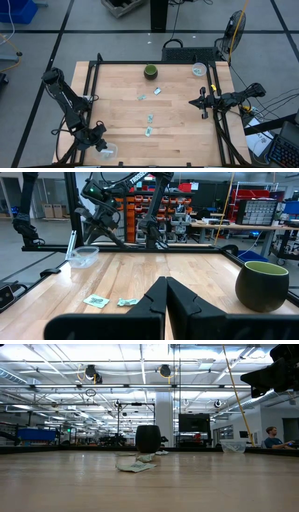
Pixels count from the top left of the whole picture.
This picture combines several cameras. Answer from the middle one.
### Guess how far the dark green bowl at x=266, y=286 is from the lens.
0.328 metres

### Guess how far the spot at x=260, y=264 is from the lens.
0.384 metres

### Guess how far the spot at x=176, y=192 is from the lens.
2.102 metres

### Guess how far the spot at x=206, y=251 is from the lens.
0.771 metres

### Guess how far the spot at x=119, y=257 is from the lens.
0.688 metres

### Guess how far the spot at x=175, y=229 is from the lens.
2.234 metres

